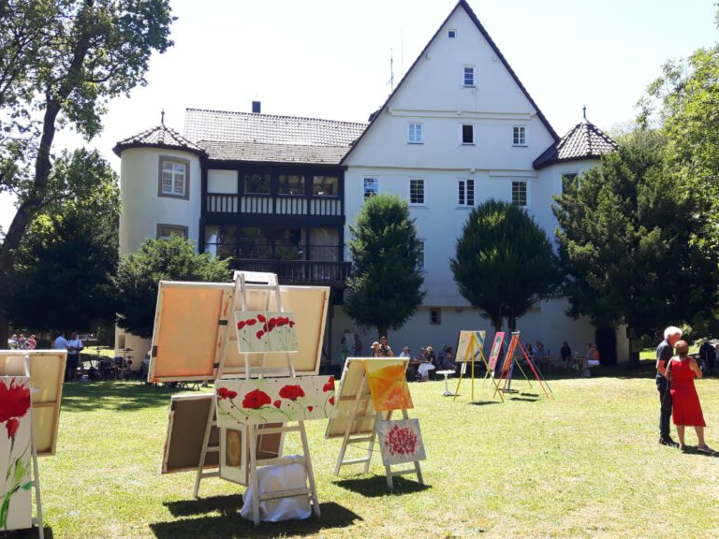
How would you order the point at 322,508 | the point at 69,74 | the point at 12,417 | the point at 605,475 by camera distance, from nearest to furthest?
the point at 12,417
the point at 322,508
the point at 605,475
the point at 69,74

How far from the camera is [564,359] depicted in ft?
116

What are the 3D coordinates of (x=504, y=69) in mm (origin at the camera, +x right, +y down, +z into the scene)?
(7222, -9976, 39105)

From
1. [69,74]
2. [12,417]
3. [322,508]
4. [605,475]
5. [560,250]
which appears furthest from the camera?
[560,250]

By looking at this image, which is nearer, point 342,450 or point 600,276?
point 342,450

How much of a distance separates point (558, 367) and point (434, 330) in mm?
6050

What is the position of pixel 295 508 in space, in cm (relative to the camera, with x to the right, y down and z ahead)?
(-63, 236, 778)

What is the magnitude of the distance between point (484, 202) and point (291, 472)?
2934 centimetres

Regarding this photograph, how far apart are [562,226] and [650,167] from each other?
4.67 meters

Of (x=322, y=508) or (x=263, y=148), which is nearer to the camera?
(x=322, y=508)

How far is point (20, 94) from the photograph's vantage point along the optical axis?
97.7 feet

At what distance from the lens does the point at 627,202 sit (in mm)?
31507

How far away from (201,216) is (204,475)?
94.8ft

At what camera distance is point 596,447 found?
11746 mm

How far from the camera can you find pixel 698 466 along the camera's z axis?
1028cm

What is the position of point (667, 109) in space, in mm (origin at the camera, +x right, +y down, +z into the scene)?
(12461, -6468, 31574)

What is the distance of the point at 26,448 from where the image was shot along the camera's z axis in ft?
22.8

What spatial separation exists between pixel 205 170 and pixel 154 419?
22725 millimetres

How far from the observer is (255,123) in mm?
41502

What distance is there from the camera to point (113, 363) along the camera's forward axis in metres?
30.8

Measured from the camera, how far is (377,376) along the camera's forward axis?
9513 millimetres

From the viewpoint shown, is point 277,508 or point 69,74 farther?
point 69,74

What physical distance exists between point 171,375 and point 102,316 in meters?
24.3
